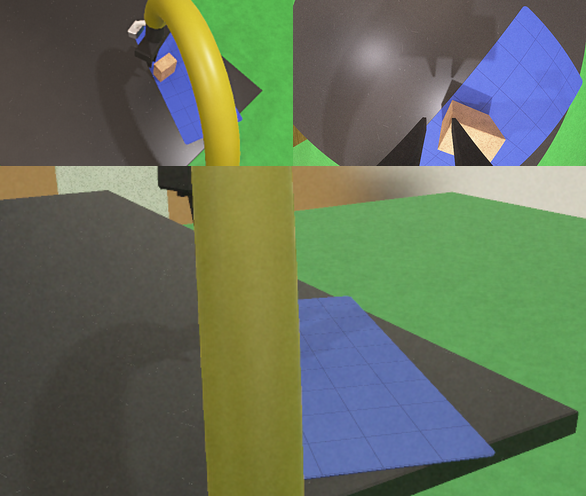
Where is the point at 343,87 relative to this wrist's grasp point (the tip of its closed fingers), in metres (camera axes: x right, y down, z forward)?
(-0.199, -0.029, 0.116)

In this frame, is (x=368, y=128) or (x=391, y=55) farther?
(x=368, y=128)

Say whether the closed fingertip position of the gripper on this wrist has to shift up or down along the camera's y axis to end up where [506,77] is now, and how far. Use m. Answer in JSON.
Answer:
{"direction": "up", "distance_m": 0.049}

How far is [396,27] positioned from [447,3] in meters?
0.097

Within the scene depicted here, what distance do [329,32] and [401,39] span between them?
7.31 inches

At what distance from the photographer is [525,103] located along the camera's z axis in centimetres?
21.8

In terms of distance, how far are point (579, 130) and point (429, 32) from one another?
1.938m

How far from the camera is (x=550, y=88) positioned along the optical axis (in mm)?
210

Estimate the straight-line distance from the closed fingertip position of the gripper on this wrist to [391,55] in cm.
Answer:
15.4

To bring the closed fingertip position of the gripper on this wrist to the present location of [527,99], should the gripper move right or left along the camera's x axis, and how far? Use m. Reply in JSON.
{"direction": "right", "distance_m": 0.158}

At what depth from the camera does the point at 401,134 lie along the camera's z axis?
246 millimetres

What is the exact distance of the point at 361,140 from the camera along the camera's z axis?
25.9 cm

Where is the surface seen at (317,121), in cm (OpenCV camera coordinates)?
(-33.1, 10.4, 26.9)

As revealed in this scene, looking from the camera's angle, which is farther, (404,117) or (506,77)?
(404,117)

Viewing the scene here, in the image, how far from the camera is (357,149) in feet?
0.866

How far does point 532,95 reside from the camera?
215 millimetres

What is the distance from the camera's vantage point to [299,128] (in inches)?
11.32

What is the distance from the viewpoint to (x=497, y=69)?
0.215 meters

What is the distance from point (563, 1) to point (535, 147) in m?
0.323

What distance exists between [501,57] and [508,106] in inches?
3.38

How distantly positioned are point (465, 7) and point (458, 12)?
0.59 inches

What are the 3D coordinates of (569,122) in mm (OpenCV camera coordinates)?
(1395, 423, 996)

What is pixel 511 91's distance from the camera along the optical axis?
218 mm

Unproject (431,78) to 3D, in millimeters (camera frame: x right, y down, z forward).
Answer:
(-13, -8, 227)

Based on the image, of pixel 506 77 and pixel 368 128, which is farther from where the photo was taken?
pixel 368 128
